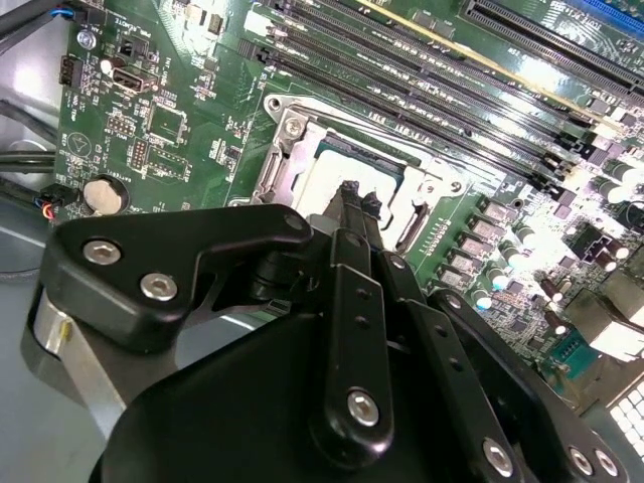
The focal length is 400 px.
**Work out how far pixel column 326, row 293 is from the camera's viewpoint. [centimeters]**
9.4cm

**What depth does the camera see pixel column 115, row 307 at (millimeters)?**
65mm

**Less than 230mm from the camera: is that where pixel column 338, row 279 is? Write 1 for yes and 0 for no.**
1

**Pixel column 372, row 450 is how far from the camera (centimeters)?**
5.8cm

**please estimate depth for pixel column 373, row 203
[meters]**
0.157m

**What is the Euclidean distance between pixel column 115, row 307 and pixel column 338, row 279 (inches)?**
1.9in

